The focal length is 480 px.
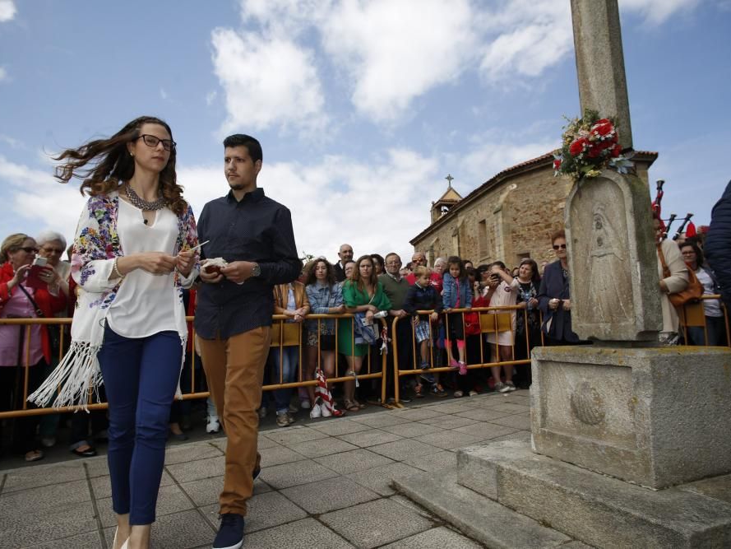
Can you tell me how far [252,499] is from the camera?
3091 mm

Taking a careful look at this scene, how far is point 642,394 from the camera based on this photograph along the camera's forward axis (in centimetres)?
246

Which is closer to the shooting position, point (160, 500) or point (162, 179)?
point (162, 179)

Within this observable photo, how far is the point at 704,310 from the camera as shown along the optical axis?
5.90 metres

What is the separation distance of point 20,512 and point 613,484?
3497mm

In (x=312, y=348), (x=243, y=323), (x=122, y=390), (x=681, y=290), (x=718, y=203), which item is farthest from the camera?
(x=312, y=348)

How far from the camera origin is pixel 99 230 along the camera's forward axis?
233 cm

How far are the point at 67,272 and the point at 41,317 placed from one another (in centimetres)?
68

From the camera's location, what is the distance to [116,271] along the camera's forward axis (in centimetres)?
222

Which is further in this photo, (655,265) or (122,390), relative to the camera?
(655,265)

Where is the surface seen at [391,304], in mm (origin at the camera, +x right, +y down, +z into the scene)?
(395, 462, 7264)

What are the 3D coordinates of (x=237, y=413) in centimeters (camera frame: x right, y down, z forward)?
(-71, 77, 265)

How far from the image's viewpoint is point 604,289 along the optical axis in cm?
300

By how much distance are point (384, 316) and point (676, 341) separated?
3.56 m

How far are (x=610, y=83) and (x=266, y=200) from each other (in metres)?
2.36

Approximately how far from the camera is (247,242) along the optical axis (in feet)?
9.62

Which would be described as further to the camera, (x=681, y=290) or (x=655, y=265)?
(x=681, y=290)

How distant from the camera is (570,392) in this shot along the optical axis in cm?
291

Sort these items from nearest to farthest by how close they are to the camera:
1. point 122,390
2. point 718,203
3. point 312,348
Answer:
point 122,390
point 718,203
point 312,348

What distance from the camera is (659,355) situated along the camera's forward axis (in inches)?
97.6

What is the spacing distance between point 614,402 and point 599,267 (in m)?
0.86

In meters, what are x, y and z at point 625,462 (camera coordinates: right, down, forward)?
(1.34, 0.97, 2.50)

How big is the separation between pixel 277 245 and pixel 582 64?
94.1 inches
